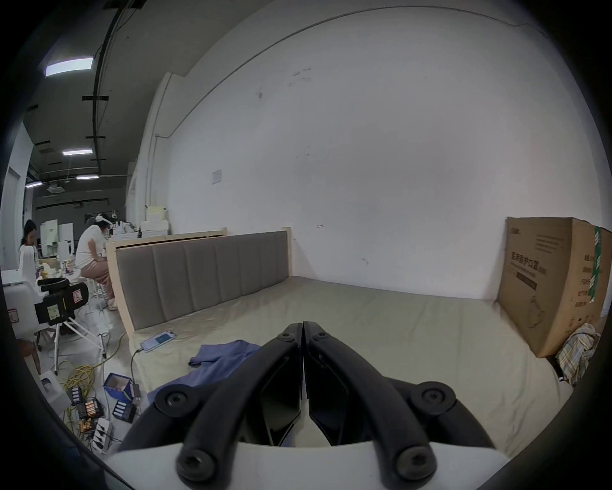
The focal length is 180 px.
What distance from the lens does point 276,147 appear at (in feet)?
4.58

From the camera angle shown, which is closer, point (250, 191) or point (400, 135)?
point (400, 135)

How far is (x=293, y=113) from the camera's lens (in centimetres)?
127.1

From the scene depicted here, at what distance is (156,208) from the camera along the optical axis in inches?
109.01

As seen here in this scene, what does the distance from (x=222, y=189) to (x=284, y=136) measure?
3.094 feet

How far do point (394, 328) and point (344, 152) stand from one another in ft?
3.54

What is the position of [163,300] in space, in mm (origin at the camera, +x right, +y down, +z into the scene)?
(-632, 246, 618)

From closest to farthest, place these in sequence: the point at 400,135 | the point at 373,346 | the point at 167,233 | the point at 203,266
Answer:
the point at 373,346 → the point at 203,266 → the point at 400,135 → the point at 167,233

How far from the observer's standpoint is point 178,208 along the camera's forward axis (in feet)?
8.57

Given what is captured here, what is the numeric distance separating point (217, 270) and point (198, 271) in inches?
4.47

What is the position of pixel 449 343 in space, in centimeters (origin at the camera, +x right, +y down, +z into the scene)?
(51.7, 35.4, 45.3)

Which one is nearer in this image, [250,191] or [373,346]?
[373,346]

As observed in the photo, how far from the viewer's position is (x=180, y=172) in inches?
99.11

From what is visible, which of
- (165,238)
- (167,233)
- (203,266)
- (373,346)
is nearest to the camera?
(373,346)

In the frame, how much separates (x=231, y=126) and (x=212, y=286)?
6.051ft

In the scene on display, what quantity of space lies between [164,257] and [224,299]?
1.313 ft

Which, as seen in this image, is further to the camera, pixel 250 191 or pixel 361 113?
pixel 250 191

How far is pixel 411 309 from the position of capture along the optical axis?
76.2 cm

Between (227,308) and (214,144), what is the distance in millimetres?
2069

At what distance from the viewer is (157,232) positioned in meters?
2.69

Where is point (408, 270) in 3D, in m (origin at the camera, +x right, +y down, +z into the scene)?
(0.620, 0.153, 0.980)

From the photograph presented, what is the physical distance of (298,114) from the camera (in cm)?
124.4

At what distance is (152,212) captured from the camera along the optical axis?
2.68 metres
